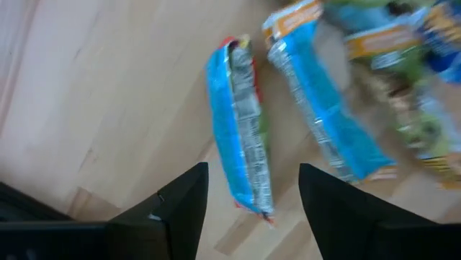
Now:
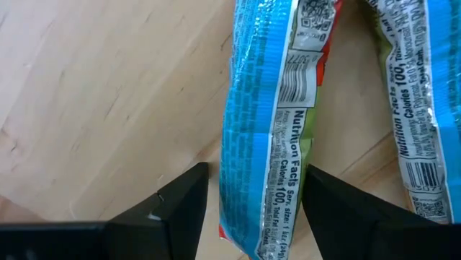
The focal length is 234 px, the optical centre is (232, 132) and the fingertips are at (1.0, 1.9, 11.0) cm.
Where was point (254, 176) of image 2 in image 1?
[238, 159]
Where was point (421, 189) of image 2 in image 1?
[332, 158]
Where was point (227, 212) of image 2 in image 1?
[231, 184]
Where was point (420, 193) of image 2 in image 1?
[333, 161]
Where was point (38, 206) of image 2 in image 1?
[108, 196]
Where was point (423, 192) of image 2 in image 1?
[334, 160]
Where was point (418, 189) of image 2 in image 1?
[332, 159]
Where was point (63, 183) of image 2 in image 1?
[122, 180]
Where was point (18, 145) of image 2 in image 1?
[98, 157]
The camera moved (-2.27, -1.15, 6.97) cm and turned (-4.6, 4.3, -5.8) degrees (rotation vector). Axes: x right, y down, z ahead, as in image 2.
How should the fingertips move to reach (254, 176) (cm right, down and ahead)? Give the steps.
Same point in image 1: (238, 159)
Lens distortion: small
Corrected for the turn = (238, 159) rotated by (4.6, -4.3, 5.8) degrees = (219, 140)
Parallax in y = 140 - 176 = -36 px
Pixels from centre = 140 - 132 = 8 px
Depth = (focal length · move down - pixels from centre · move ahead) / parallax = (234 · (-1.15) - 8 · 6.97) / (-36) = (-269.1 - 55.76) / (-36) = -324.86 / (-36) = 9.0 cm
Right of the camera = (x - centre x) · depth / focal length = (254 - 232) · 9.0 / 234 = 0.8 cm
Down from the camera = (y - centre y) · depth / focal length = (176 - 132) · 9.0 / 234 = 1.7 cm
From the fingertips = (right, down, depth) - fingertips = (0.8, 1.7, 9.0) - (1.0, 1.9, 11.0) = (-0.2, -0.2, -2.0) cm
Between the fingers? yes
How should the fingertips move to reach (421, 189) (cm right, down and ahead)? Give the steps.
Same point in image 1: (332, 158)
Lens distortion: small
Corrected for the turn = (332, 158) rotated by (4.6, -4.3, 5.8) degrees = (309, 147)
Parallax in x = 309 - 421 = -112 px
Pixels from centre = 309 - 232 = 77 px
Depth = (focal length · move right - pixels from centre · move ahead) / parallax = (234 · (-2.27) - 77 · 6.97) / (-112) = (-531.18 - 536.69) / (-112) = -1067.87 / (-112) = 9.5 cm
Right of the camera = (x - centre x) · depth / focal length = (421 - 232) · 9.5 / 234 = 7.7 cm
Down from the camera = (y - centre y) · depth / focal length = (189 - 132) · 9.5 / 234 = 2.3 cm
From the fingertips = (right, down, depth) - fingertips = (7.7, 2.3, 9.5) - (1.0, 1.9, 11.0) = (6.7, 0.4, -1.5) cm
Between the fingers? no
